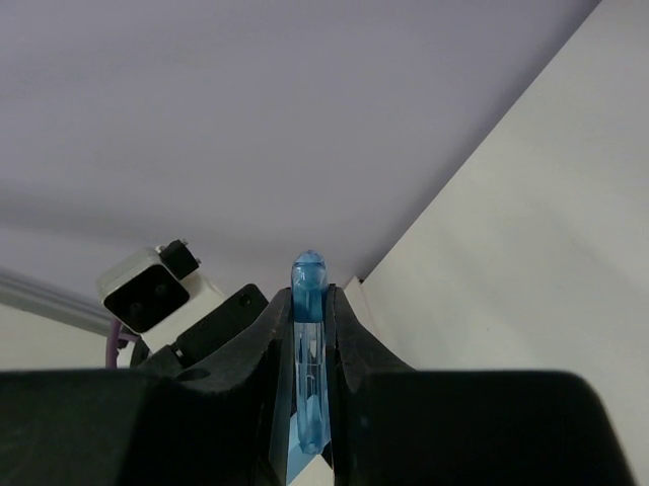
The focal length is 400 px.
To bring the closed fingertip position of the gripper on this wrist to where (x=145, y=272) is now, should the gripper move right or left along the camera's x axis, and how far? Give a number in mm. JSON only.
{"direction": "left", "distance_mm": 103}

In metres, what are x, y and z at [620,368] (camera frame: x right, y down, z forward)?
(0.241, 0.100, 0.325)

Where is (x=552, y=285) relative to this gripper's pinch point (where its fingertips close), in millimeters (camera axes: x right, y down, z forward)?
(237, 21, 259)

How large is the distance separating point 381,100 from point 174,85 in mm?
288

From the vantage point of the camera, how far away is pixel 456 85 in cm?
58.3

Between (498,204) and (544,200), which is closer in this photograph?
(544,200)

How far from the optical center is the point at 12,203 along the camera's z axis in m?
0.594

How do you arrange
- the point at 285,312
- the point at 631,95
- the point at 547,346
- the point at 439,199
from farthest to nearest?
the point at 439,199
the point at 631,95
the point at 547,346
the point at 285,312

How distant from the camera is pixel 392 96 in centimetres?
58.2

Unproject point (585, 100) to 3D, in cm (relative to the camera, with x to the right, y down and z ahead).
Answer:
(31.0, -17.4, 47.3)

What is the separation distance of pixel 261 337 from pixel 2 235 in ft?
2.358

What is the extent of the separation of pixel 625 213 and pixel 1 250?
846 mm

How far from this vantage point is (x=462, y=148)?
64.0cm

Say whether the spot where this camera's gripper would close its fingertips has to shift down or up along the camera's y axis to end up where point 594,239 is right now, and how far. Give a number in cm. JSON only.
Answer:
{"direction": "up", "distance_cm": 2.6}

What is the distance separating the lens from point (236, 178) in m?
0.623

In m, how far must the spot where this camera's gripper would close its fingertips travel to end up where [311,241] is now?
0.560

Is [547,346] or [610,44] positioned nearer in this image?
[547,346]

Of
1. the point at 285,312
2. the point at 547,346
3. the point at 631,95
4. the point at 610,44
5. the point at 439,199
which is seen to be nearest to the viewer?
the point at 285,312

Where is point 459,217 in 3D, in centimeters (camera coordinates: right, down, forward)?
(19.2, -4.2, 57.8)

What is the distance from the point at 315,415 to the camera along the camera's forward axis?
6.26 inches

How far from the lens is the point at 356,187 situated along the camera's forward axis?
2.158 ft

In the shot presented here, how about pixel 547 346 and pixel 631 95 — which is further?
pixel 631 95

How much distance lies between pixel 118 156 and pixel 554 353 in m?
0.600

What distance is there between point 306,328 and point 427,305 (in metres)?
0.441

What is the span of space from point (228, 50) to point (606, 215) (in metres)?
0.482

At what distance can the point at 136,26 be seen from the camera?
0.489 metres

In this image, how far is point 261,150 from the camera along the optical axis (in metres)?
0.602
